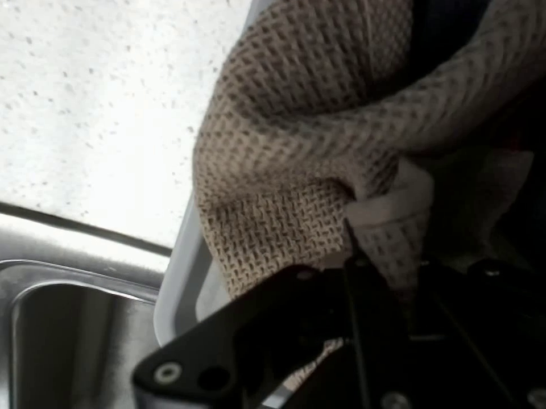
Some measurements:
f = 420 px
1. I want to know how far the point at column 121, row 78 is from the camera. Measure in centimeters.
18.7 centimeters
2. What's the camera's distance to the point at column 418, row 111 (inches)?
4.8 inches
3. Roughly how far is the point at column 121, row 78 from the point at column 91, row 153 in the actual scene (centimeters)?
4.3 centimeters
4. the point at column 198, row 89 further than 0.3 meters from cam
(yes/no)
No
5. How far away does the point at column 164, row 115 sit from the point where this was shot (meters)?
0.194 meters
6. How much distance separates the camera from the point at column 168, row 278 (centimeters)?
22.1 centimeters
